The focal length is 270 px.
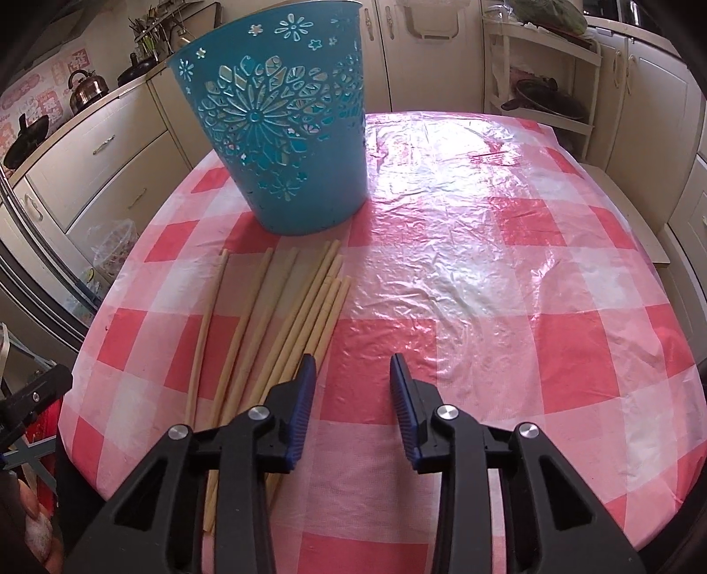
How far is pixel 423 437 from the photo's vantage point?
2.87 inches

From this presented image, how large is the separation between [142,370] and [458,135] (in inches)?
15.20

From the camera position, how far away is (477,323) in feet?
0.442

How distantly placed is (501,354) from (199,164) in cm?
43.2

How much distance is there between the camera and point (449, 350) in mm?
130

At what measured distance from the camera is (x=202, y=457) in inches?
2.46

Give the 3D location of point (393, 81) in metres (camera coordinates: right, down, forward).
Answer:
(0.147, -0.804, 0.775)

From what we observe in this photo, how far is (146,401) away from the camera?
13.3 cm

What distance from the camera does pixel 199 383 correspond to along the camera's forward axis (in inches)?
5.48

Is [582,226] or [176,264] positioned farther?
[176,264]

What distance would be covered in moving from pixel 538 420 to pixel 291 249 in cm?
18.6

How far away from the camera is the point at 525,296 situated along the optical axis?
0.138 metres

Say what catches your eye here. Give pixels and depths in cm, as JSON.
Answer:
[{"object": "pink-checked tabletop", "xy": [486, 273], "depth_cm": 15.3}, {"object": "teal perforated plastic basket", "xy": [286, 132], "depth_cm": 12.9}]

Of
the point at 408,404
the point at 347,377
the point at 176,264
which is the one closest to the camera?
the point at 408,404

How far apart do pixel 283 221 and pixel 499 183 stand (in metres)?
0.187

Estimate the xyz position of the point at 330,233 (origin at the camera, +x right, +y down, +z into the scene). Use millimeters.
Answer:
(-17, -46, 197)

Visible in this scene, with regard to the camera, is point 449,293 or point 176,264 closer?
point 449,293

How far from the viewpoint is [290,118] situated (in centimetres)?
12.2
